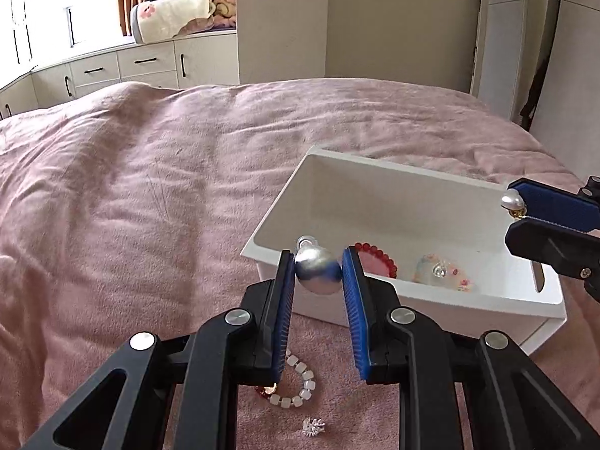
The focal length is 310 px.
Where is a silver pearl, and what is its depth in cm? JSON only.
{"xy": [317, 269], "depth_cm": 11.8}
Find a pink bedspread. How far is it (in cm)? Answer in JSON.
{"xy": [92, 221], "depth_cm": 34.6}
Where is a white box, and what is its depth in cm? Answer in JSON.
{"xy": [336, 198], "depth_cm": 39.7}
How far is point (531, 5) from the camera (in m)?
1.270
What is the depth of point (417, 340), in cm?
6.8
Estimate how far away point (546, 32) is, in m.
1.350
